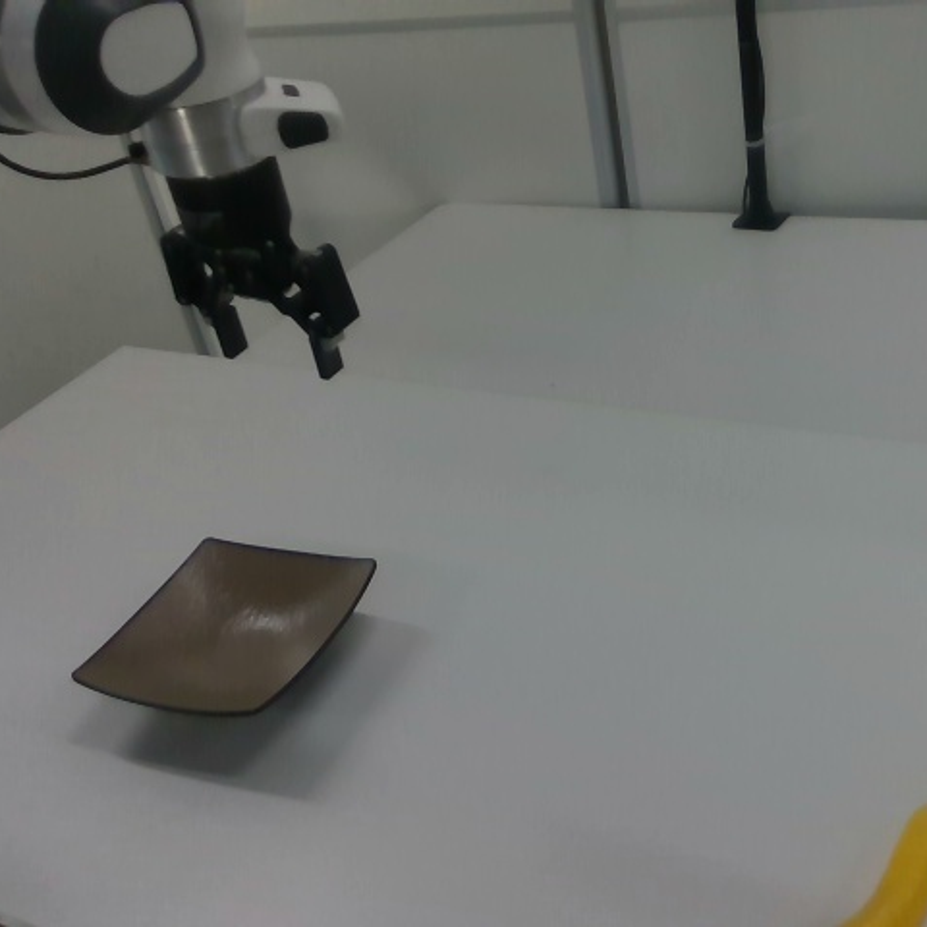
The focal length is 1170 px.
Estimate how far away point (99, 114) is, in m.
0.659
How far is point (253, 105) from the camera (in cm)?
75.8
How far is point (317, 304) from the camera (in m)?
0.829
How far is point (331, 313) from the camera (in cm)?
82.9
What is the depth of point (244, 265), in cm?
84.0
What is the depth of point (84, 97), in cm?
64.7
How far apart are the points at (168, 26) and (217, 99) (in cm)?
7.4
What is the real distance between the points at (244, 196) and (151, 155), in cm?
6.3
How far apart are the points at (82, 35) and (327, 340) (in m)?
0.277
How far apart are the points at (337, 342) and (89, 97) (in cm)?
26.1
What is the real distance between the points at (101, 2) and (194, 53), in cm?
6.5
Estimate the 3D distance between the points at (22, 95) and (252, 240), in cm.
18.3
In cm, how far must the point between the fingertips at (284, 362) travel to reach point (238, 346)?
4.4
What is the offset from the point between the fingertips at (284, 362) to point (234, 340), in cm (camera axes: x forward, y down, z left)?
0.9, -1.7, 4.1
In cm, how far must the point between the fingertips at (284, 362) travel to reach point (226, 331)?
5.0
